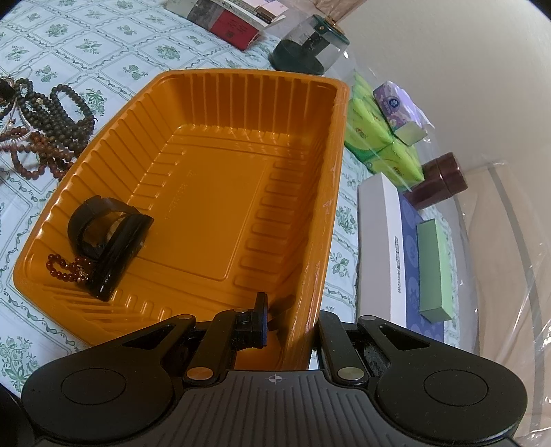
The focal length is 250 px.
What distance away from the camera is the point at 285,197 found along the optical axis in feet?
0.70

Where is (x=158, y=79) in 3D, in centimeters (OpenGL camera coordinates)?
(-12.8, 17.4, -22.1)

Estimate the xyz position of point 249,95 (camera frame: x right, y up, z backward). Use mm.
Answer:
(-26, 146, -233)

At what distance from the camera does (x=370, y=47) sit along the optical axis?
0.95 m

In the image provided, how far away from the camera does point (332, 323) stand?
9.2cm

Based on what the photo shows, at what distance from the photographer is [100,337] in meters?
0.10

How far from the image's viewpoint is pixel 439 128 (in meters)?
1.18

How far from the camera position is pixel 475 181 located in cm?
123.3

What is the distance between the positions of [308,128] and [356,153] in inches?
12.21

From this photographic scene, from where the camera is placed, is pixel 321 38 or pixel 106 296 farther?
pixel 321 38

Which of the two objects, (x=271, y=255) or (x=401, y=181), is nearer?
(x=271, y=255)

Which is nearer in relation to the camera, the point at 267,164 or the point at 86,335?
the point at 86,335

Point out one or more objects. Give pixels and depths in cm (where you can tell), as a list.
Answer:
- small red bead bracelet (64, 268)
- green box (434, 268): 39.5 cm
- orange tray (331, 144): 15.9 cm
- black watch (107, 233): 16.3 cm
- white box (379, 247): 37.2 cm

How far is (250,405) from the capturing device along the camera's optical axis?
4.5 cm

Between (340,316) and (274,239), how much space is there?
191mm

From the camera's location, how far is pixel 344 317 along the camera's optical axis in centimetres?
33.0

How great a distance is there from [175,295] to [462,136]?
1.67 meters

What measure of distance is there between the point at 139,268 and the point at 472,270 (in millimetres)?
1378
